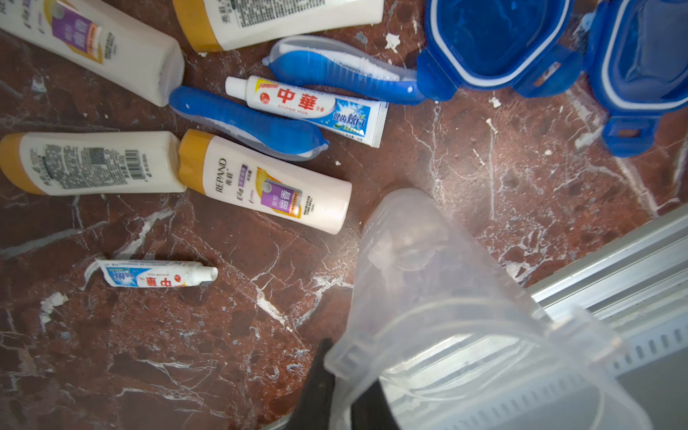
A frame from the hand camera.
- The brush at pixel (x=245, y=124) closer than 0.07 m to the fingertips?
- No.
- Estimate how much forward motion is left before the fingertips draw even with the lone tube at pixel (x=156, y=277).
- 0.097 m.
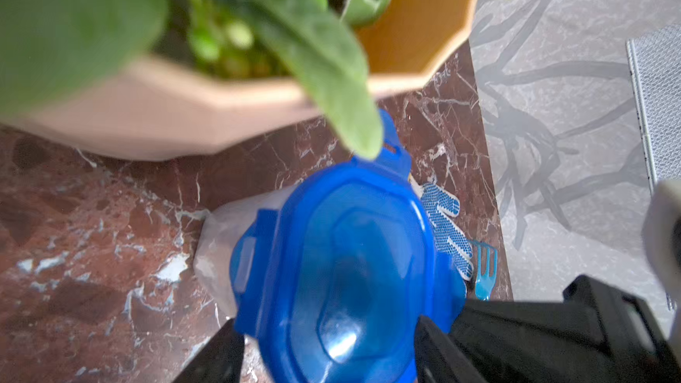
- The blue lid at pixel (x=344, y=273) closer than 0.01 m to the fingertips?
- No.
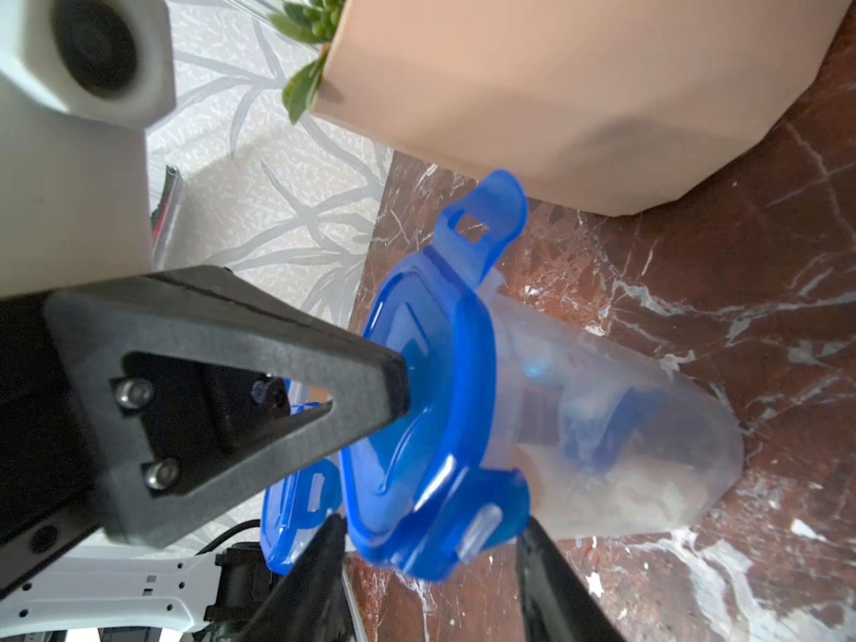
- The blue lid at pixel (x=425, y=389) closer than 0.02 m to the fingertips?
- No.
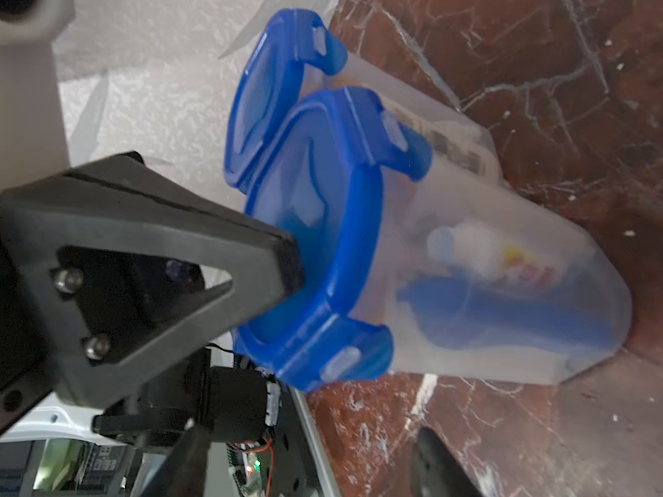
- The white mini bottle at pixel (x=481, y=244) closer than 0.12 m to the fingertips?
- Yes.
